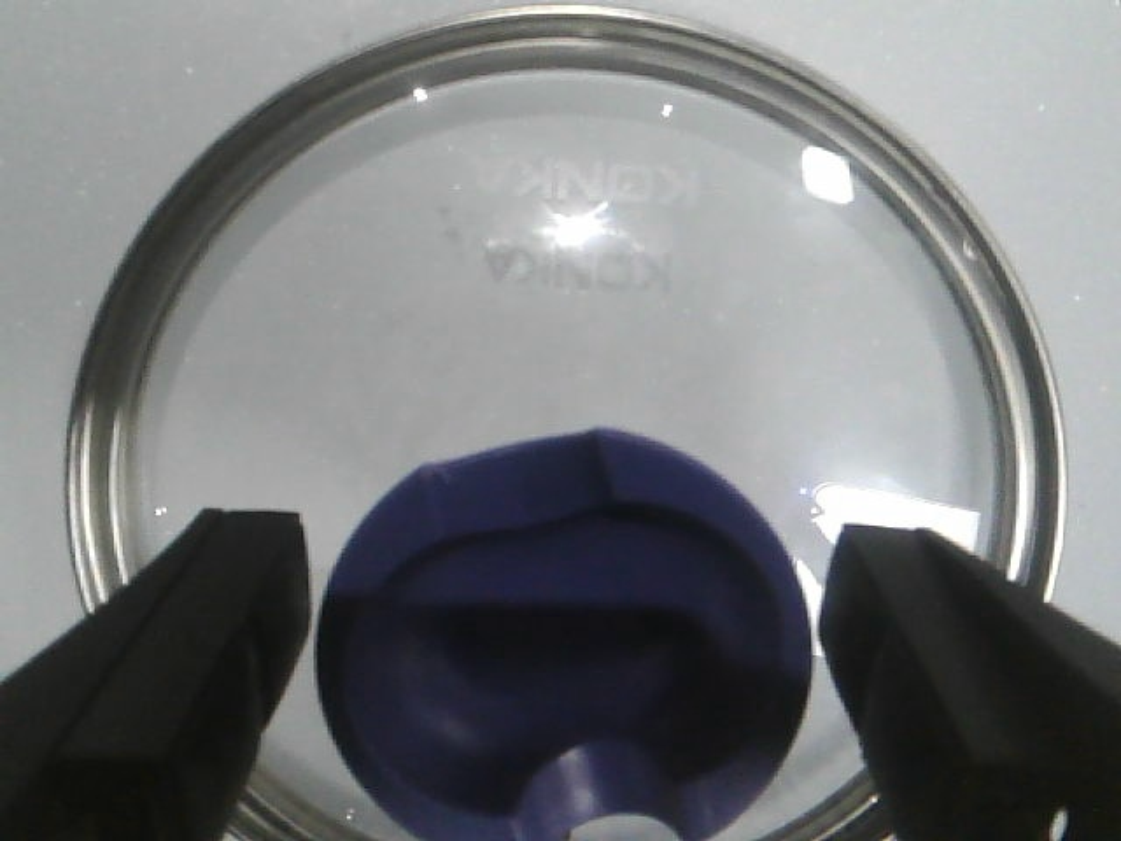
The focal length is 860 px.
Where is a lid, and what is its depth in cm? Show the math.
Position in the image: (512, 226)
Endpoints: (104, 305), (1026, 309)
Apparent size = √((1026 - 104)² + (309 - 305)²) = 922 px
True size ≈ 15.6 cm
Distance from the camera = focal length · true size / apparent size = 860 · 15.6 / 922 = 14.6 cm
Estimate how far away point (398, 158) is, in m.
0.144
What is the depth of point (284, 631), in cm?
10.2
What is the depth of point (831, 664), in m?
0.108
